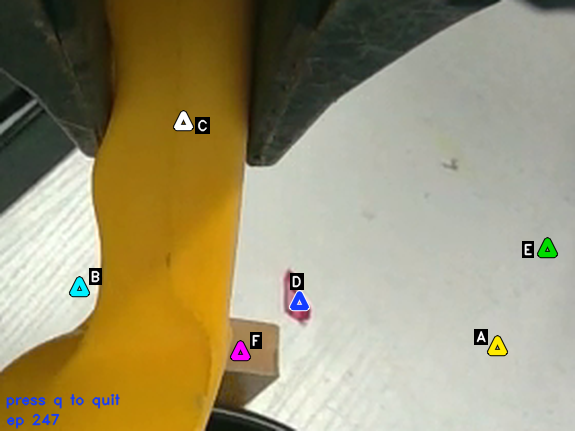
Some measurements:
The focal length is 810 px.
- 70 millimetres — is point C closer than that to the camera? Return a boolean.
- False
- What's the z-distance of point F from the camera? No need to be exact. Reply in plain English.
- From the lens, point F is about 214 millimetres away.
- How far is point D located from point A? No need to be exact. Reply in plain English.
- Point A lies at a distance from point D of about 75 millimetres.
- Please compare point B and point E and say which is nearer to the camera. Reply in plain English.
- Looking at point B and point E, what sits nearer the lens is point B.
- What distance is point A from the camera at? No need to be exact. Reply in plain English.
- The image puts point A at a depth of 300 millimetres.
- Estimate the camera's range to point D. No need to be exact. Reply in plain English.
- Relative to the camera, point D sits at a depth of 280 millimetres.
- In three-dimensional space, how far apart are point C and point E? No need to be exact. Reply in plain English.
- The distance separating point C and point E is roughly 241 millimetres.
